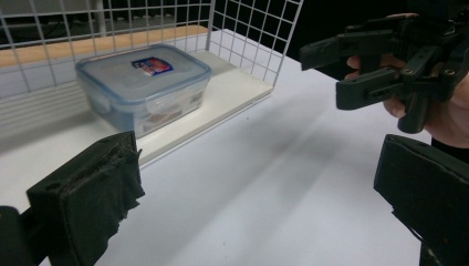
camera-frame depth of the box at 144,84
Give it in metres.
Maybe 0.231 metres.

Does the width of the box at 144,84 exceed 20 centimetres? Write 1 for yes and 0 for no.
0

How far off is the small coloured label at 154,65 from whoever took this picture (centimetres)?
I'd say 26.2 centimetres.

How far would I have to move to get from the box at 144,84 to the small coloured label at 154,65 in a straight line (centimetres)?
roughly 4.1 centimetres

